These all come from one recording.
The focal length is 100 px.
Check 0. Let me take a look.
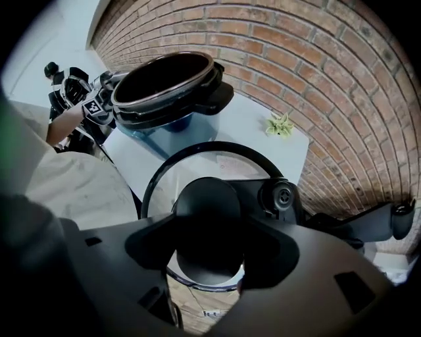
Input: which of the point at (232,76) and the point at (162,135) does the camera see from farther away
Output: The point at (232,76)
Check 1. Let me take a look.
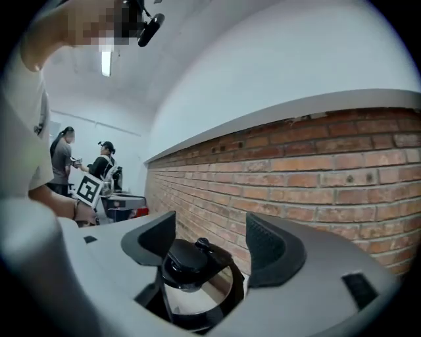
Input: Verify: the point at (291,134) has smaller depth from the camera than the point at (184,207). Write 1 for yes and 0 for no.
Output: 1
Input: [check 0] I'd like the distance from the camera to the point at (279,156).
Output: 31.2 centimeters
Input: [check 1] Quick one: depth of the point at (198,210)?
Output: 61.8 centimeters
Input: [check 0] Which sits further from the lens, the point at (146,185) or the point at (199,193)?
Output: The point at (146,185)
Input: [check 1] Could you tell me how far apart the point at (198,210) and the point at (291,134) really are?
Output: 65.0 centimeters
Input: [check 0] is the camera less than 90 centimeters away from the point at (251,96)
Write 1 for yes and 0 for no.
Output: 1
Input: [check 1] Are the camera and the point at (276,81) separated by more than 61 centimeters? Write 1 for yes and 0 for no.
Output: 0
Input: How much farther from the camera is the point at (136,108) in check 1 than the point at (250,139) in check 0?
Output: 196.4 centimeters
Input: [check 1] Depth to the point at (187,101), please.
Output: 81.6 centimeters
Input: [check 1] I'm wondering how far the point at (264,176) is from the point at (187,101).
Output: 88.4 centimeters
